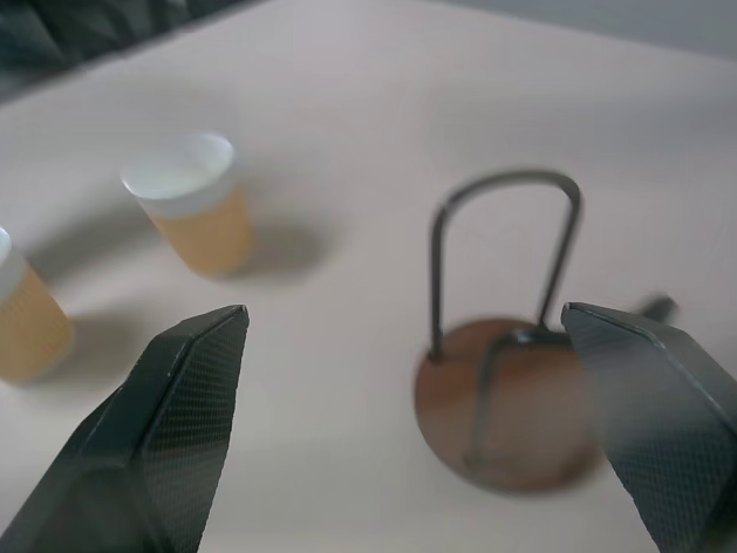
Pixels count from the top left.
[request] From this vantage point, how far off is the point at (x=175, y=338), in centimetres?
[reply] Around 7.6 cm.
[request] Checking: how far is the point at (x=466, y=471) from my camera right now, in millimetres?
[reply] Around 225 mm.
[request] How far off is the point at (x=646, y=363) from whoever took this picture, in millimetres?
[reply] Around 75 mm.
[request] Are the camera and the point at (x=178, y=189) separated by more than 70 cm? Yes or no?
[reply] No.
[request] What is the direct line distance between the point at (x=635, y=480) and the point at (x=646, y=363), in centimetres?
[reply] Around 2.0 cm.
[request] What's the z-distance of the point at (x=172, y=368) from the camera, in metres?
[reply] Around 0.068 m.
